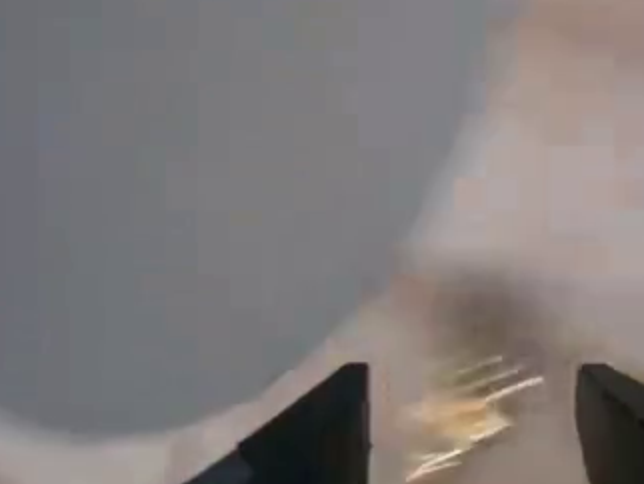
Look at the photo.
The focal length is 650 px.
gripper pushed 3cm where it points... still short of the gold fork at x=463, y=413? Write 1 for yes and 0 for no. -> 1
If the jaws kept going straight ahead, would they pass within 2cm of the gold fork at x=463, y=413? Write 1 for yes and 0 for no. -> 0
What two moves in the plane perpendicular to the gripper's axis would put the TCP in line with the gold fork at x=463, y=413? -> 0.3cm to the right, 5.3cm down
